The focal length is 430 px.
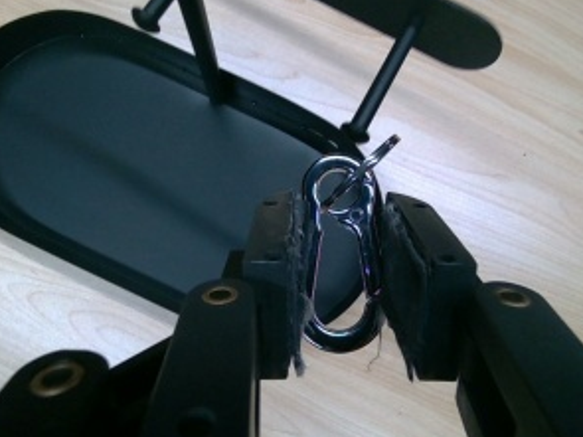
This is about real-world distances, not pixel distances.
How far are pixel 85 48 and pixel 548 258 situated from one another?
37.4 centimetres

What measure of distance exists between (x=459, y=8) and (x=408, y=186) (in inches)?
8.26

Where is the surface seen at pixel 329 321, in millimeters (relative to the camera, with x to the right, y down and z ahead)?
(26, 70, 294)

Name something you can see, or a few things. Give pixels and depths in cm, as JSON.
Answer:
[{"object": "silver carabiner clip", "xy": [340, 263], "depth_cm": 30.3}, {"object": "end peg", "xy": [384, 80], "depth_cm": 11.7}]

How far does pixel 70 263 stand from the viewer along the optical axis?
29.4 centimetres

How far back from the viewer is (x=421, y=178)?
12.46 inches

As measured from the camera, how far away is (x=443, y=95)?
0.326 meters

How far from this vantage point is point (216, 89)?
29.8 cm

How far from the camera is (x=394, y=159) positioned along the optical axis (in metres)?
0.317

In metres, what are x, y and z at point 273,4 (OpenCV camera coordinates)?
(-0.013, -0.165, 0.329)

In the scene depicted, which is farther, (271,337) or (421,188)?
(421,188)

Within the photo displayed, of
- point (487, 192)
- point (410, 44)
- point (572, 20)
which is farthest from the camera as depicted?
point (572, 20)

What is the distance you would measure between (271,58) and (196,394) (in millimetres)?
305

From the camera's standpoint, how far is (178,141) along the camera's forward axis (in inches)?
12.15

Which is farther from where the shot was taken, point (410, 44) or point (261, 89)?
point (261, 89)

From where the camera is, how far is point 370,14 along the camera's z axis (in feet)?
0.431

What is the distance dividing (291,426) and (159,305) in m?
0.120

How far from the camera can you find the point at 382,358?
297 mm
